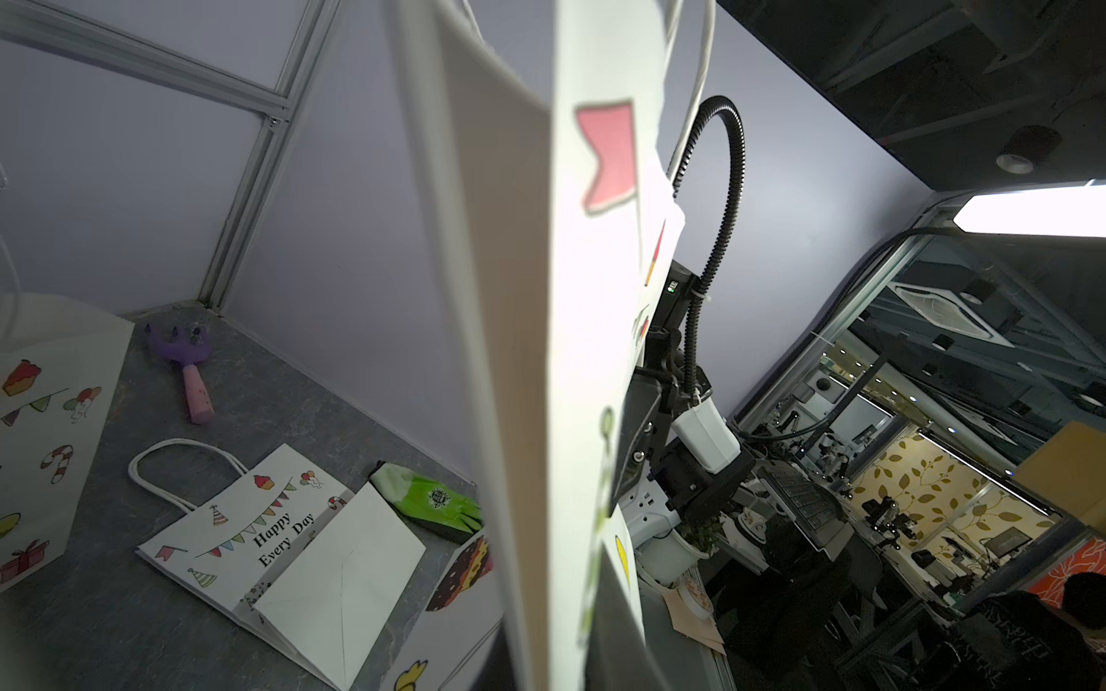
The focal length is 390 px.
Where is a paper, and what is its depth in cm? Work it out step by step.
Pixel: (328, 603)
Edge pixels: (307, 545), (387, 618)
Size in pixels = sqrt((387 - 307)**2 + (618 - 545)**2) = 108 px
True size ~ 14.0 cm
Distance = focal length * true size / size in pixels = 390 * 14.0 / 108 = 50.6 cm
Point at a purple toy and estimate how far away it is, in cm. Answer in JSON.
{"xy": [186, 351], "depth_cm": 61.8}
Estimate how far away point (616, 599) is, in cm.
7.2
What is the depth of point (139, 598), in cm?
39.5
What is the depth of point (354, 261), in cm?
74.4
